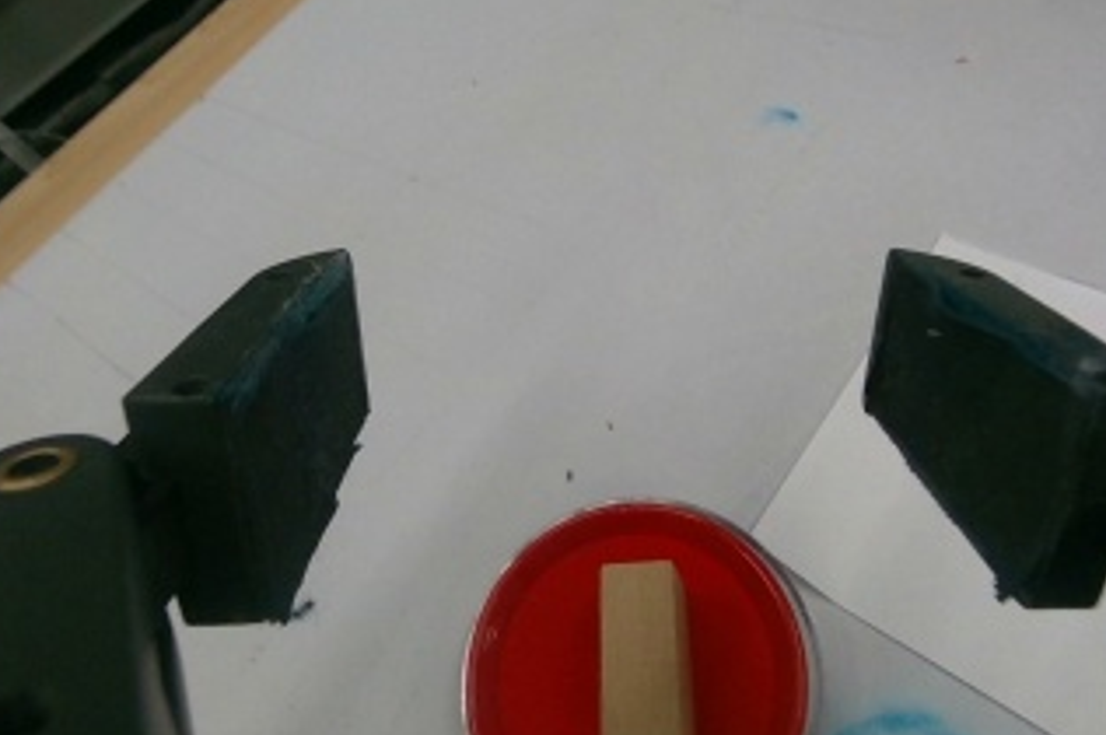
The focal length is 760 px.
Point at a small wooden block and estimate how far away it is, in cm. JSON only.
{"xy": [642, 603], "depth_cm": 14.9}
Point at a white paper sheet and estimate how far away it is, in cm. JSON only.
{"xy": [852, 526], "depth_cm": 18.2}
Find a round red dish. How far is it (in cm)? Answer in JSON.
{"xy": [533, 642], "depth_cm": 17.6}
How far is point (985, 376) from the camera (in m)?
0.086
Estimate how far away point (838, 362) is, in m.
0.205
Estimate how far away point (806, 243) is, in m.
0.228
